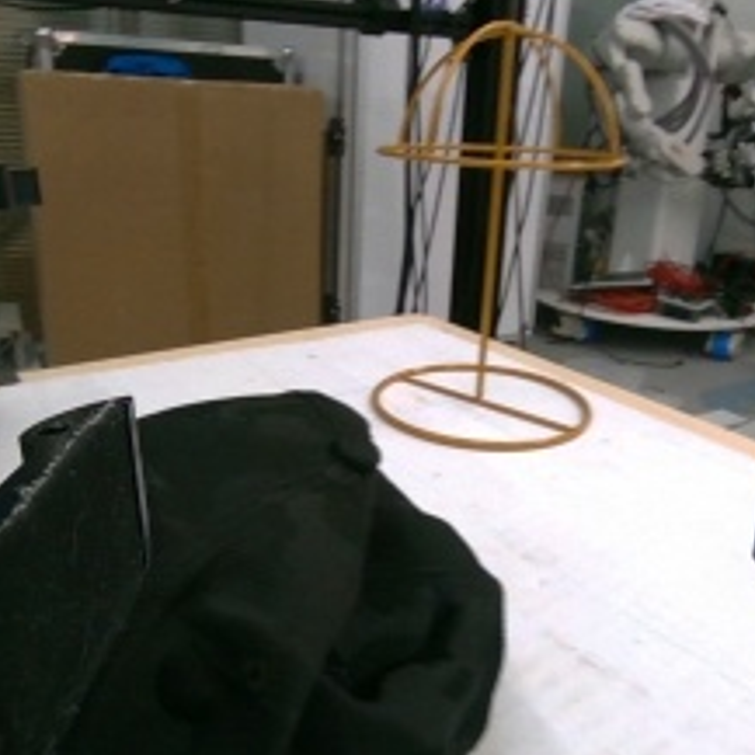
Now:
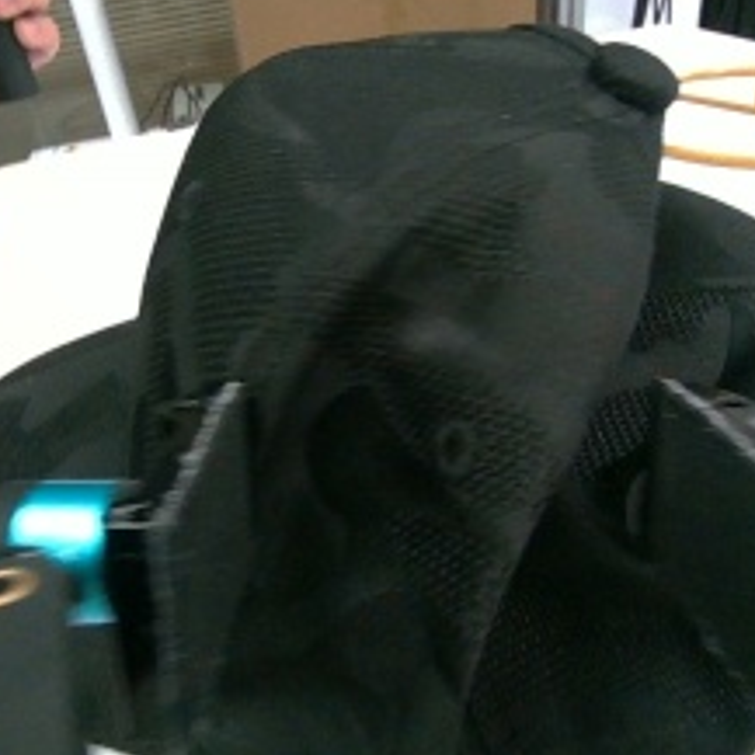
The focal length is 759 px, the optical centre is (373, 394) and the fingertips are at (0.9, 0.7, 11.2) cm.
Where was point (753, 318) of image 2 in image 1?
[444, 591]
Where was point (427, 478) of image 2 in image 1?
[243, 692]
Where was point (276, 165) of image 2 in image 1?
[147, 500]
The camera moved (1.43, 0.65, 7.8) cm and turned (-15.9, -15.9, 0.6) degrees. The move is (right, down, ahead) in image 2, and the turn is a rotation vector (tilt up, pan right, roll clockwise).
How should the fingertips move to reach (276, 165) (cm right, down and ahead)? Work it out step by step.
Same point in image 1: (147, 500)
Lens distortion: small
Without the rotation = (147, 500) rotated by (15.9, 15.9, -0.6) degrees = (365, 288)
Disparity in y = 288 − 165 = 123 px
Pixels from centre = 288 − 394 = -106 px
Depth = (focal length × move down − pixels from centre × move ahead) / disparity = (759 × 0.65 − (-106) × 7.8) / 123 = (493.35 − (-826.8)) / 123 = 1320.15 / 123 = 10.7 cm
Right of the camera = (x − centre x) × depth / focal length = (276 − 373) × 10.7 / 759 = -1.4 cm
Down from the camera = (y − centre y) × depth / focal length = (165 − 394) × 10.7 / 759 = -3.2 cm
Offset = (right, down, depth) − fingertips = (-1.4, -3.2, 10.7) − (0.9, 0.7, 11.2) = (-2.3, -3.9, -0.5) cm
Between the fingers? no
